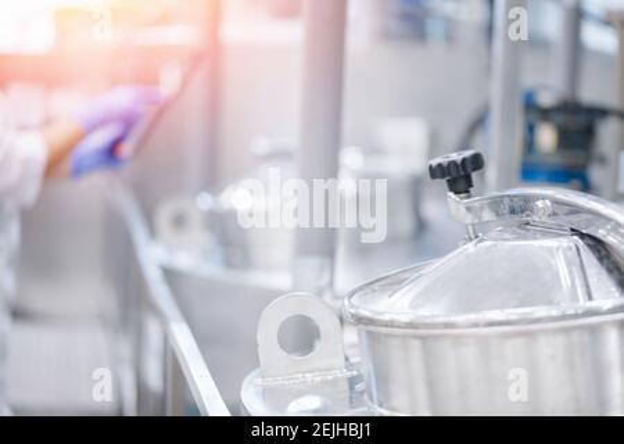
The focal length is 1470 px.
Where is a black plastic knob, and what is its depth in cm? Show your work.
Location: (456, 169)
Edge pixels: (429, 175), (484, 164)
Size in the image = sqrt((484 - 429)^2 + (175 - 164)^2) = 56 px
Physical size ≈ 5.4 cm
Depth = focal length * physical size / size in the image = 1470 * 5.4 / 56 = 141.8 cm
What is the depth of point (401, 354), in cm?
131.4
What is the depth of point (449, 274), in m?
1.337
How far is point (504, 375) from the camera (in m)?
1.283
